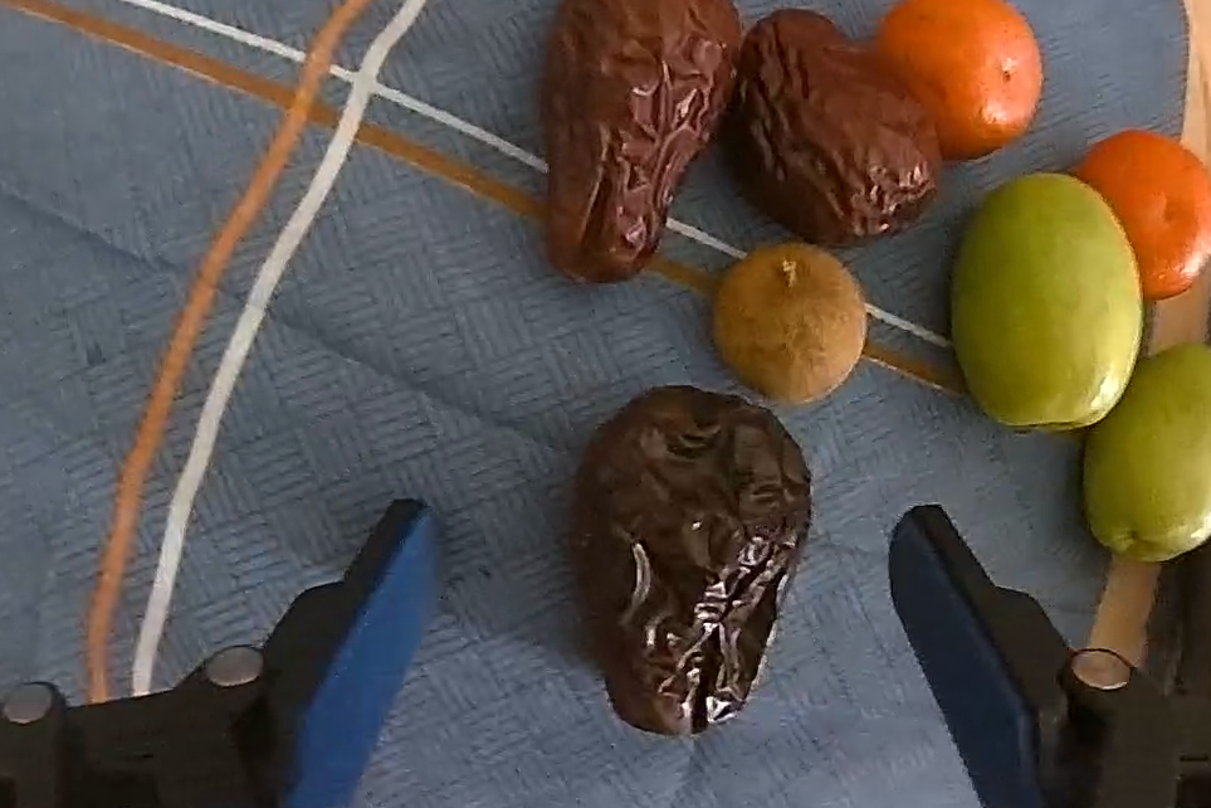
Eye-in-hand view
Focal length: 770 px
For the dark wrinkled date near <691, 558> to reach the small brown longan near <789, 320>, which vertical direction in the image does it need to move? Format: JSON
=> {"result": "up"}
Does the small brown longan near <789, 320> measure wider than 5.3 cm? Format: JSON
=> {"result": false}
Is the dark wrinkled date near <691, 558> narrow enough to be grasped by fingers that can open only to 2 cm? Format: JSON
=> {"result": false}
